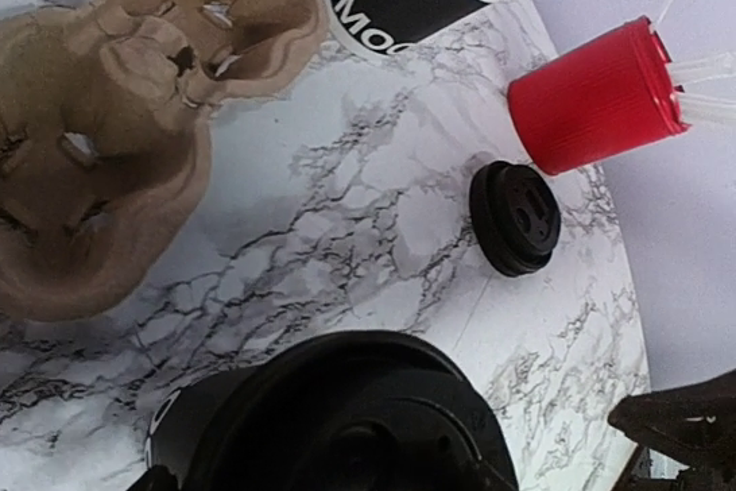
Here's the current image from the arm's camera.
**If the image were mistakenly rotated a full 360 degrees, which side of centre would the red holder at (599, 101) land on, right or left?**
Right

**Would a leftward sideways sweep of the gripper, in the camera's view, be the direction that could clip the black lid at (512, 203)?**
No

**If a rail moved the gripper sideways until it reached the black lid, would it carry the gripper left or right in the camera image?**
Right

